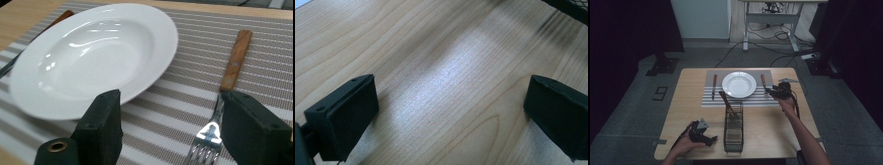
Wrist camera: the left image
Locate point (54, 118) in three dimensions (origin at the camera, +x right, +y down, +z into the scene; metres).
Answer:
(-0.087, 0.034, 0.208)

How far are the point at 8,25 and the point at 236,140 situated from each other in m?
0.521

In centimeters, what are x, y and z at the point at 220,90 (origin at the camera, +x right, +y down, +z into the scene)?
(7.8, 0.8, 22.8)

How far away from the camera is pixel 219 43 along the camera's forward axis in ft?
0.932

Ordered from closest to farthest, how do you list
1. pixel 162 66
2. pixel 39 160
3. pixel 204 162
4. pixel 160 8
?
1. pixel 39 160
2. pixel 204 162
3. pixel 162 66
4. pixel 160 8

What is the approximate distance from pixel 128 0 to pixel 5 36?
0.817ft

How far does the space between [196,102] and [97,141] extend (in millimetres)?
173

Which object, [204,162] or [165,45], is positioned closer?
[204,162]

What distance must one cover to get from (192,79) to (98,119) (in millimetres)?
191

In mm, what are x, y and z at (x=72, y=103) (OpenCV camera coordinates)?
(-79, 22, 235)

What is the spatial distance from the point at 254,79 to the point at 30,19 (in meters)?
0.444

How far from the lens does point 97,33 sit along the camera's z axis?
338 millimetres

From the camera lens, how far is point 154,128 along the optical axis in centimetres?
21.8

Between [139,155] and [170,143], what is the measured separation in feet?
0.100

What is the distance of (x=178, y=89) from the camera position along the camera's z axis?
0.809ft

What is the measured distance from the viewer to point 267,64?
0.797ft

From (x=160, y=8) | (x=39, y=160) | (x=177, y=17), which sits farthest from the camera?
(x=160, y=8)

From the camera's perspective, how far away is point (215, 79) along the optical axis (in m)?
0.244

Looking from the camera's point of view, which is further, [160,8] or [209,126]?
[160,8]

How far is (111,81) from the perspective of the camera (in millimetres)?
272

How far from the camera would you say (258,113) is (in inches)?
2.98

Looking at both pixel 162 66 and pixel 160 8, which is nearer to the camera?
pixel 162 66

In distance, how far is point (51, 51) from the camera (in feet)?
1.030
